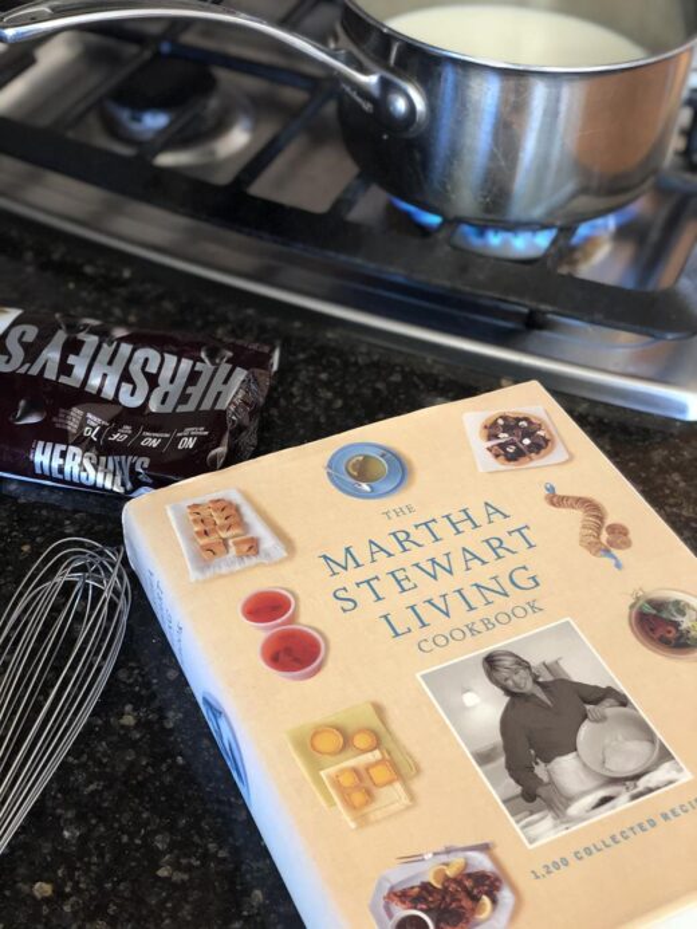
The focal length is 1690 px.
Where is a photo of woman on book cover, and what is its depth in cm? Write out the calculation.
Pixel: (551, 729)
Endpoints: (449, 662), (645, 794)
Span in the image = sqrt((645 - 449)^2 + (794 - 662)^2) = 236 px
Actual span: about 10.0 cm
Depth = focal length * actual span / span in the image = 1690 * 10.0 / 236 = 71.6 cm
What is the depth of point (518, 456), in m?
0.830
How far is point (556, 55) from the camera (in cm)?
105.7
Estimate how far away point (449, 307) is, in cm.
100.0
